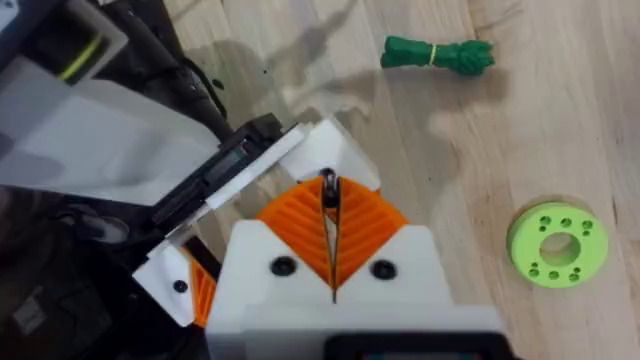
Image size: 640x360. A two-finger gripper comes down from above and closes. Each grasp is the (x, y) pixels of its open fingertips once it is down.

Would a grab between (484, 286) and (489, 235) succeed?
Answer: No

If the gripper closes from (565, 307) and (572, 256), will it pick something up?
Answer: No

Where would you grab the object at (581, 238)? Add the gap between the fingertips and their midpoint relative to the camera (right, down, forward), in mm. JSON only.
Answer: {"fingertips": [[511, 276], [554, 240]], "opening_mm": 57, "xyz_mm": [220, 89, 386]}

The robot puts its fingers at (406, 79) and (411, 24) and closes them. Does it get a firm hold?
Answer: Yes

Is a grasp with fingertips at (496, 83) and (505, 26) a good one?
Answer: No

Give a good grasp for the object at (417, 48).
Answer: [[430, 78], [436, 33]]

